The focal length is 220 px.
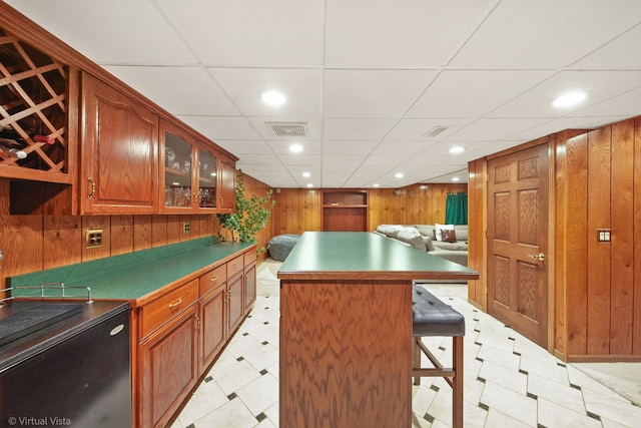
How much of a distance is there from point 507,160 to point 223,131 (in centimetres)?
343

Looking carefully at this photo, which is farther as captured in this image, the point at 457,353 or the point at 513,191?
the point at 513,191

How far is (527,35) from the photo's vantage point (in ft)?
3.33

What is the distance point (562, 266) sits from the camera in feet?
7.26

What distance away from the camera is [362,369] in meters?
1.18

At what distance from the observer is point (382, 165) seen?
392 centimetres

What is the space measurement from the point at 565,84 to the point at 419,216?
20.5 feet

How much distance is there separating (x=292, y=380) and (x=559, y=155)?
3146 millimetres

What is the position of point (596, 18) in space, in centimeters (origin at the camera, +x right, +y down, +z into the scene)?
(116, -82, 93)

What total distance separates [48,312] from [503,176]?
13.9 ft

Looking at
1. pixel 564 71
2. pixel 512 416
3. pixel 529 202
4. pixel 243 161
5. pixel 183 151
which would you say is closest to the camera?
pixel 564 71

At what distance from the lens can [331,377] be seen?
3.88 feet

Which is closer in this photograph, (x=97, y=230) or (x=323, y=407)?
(x=323, y=407)

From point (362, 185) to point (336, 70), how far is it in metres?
5.62

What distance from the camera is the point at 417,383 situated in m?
1.83

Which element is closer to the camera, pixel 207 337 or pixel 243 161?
pixel 207 337

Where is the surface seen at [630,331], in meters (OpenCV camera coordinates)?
(2.92, 1.10, 2.10)

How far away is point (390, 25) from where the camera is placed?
97 cm

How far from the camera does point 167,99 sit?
1607 mm

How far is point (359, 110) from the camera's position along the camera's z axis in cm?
174

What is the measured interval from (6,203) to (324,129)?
209 centimetres

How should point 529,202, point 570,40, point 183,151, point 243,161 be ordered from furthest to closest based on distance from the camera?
point 243,161 → point 529,202 → point 183,151 → point 570,40

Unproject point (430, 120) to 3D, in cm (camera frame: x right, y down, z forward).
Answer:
(96, -82, 195)
